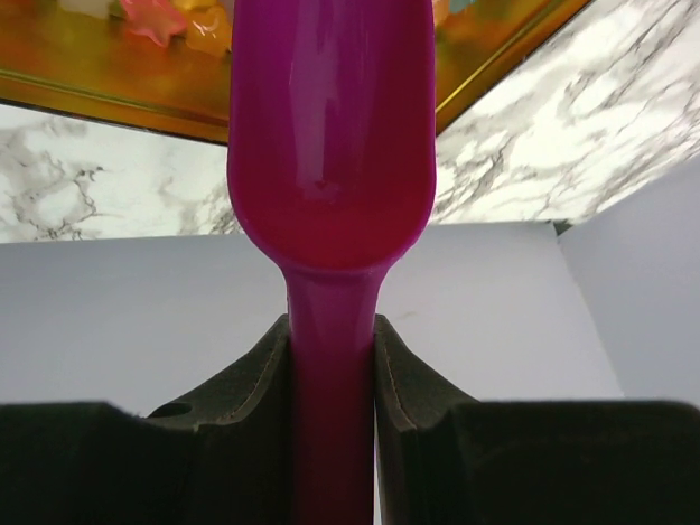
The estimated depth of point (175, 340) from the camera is 14 inches.
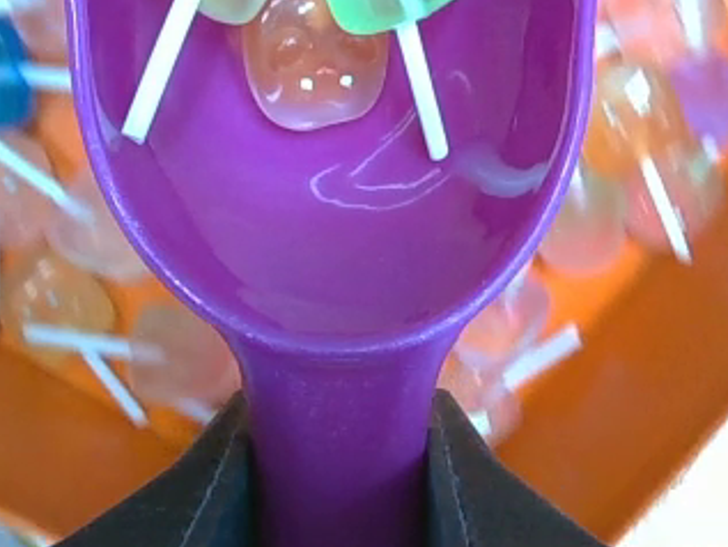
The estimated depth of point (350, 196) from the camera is 5 inches.
